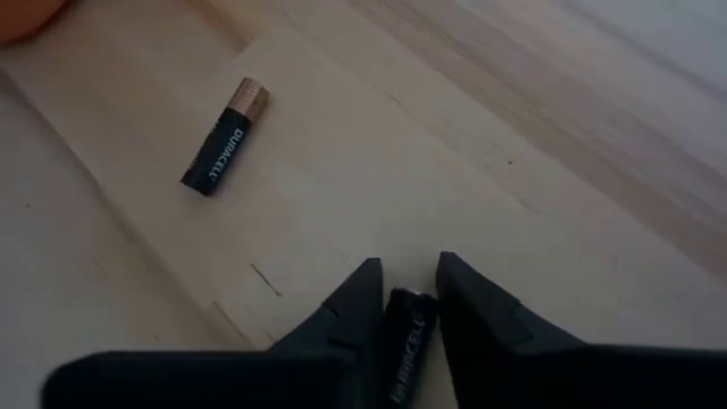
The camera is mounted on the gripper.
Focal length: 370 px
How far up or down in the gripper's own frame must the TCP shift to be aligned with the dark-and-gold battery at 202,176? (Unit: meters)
Up: 0.023m.

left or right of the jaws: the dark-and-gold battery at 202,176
Left!

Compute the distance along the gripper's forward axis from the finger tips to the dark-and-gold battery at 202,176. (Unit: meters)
Approximately 0.019m.

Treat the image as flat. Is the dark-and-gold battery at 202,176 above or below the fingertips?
Above.

